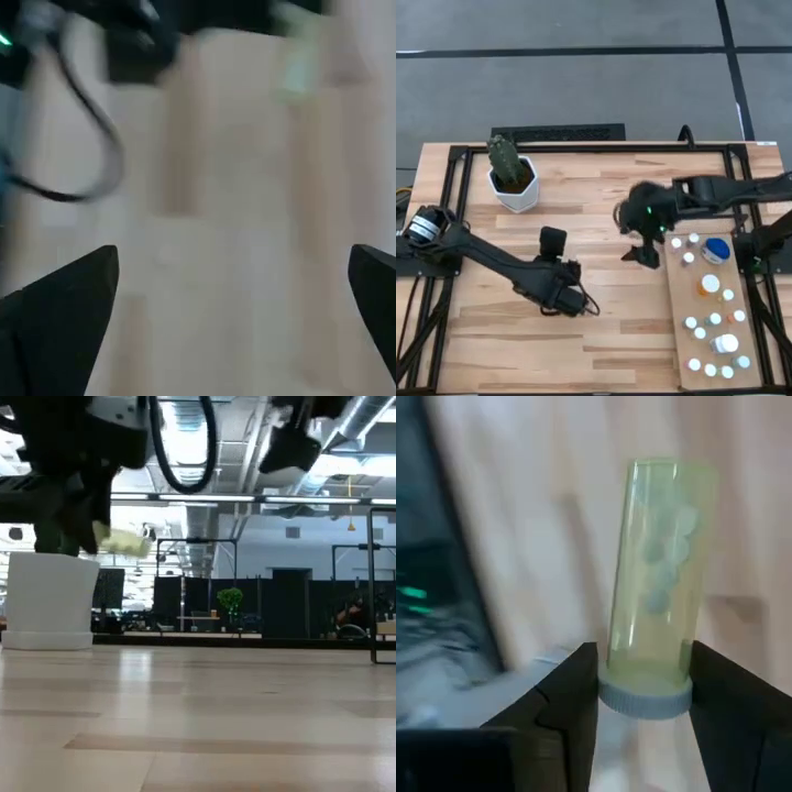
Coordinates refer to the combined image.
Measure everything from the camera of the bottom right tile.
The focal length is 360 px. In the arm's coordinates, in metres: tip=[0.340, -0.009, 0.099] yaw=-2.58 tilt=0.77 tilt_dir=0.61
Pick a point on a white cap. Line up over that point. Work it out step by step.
White cap: at (645, 698)
Spot straight below the gripper: (775, 575)
Error right in the picture: about 0.018 m (measured parallel to the ground, though from here the point appears left of the landing spot)
Error up in the picture: about 0.005 m (measured parallel to the ground, though from here the point appears below the landing spot)
Picture right, in the arm's axes = (cos(yaw), sin(yaw)) = (cos(-2.58), sin(-2.58)) = (-0.846, -0.533)
Picture up, in the arm's axes = (-sin(yaw), cos(yaw)) = (0.533, -0.846)
Move = error right * picture right + error up * picture up = 0.018 * (-0.846, -0.533) + 0.005 * (0.533, -0.846) = (-0.013, -0.014) m
New position = tip + move = (0.340, -0.009) + (-0.013, -0.014) = (0.327, -0.023) m
Length of the move = sqrt((-0.013)^2 + (-0.014)^2) = 0.019 m
Lined up before the move (within 0.02 m)? 0.019 < 0.02, so yes
